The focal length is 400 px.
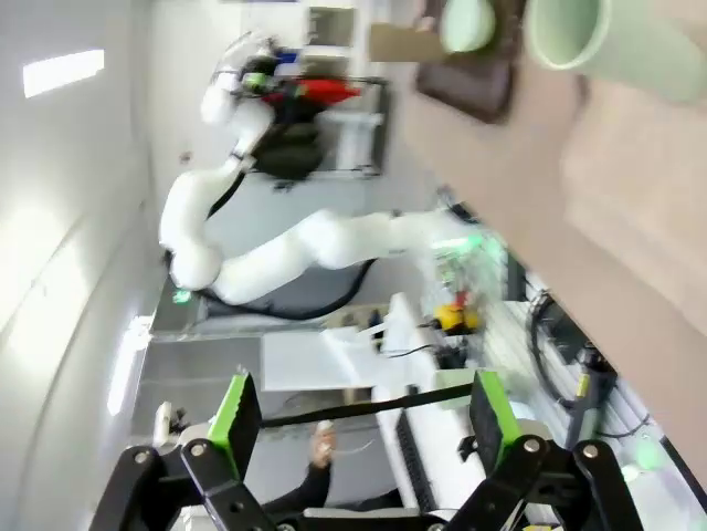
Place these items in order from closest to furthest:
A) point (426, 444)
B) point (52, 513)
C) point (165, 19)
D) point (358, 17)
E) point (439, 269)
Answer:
point (439, 269)
point (426, 444)
point (52, 513)
point (165, 19)
point (358, 17)

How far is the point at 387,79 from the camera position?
4.234 m

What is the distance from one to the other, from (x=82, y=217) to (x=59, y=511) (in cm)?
201.9

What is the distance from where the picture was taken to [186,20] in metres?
3.492

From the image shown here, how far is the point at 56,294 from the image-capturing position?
2.025m

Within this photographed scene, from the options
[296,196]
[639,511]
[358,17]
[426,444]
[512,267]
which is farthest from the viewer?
[296,196]

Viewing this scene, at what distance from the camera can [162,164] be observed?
427.7 centimetres

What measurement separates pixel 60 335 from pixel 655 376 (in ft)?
9.236

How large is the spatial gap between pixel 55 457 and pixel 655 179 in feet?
9.186

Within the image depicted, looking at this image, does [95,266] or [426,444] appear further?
[95,266]

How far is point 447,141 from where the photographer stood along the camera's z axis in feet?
2.511

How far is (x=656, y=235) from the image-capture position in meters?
0.304

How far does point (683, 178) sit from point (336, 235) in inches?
27.80

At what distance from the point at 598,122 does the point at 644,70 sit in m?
0.151

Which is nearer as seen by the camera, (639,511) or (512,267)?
(639,511)

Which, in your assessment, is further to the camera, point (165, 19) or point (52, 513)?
point (165, 19)

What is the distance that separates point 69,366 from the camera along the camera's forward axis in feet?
6.996

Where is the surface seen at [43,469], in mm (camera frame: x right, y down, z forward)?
(-1783, 1102, 1559)

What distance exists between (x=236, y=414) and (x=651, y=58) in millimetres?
338

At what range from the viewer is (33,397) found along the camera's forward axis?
1.616 m

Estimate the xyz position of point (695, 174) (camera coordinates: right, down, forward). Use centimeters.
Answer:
(29.5, -8.8, 25.5)

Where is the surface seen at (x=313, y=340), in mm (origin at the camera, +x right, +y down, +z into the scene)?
(-159, 227, 1371)

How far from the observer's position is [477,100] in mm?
634
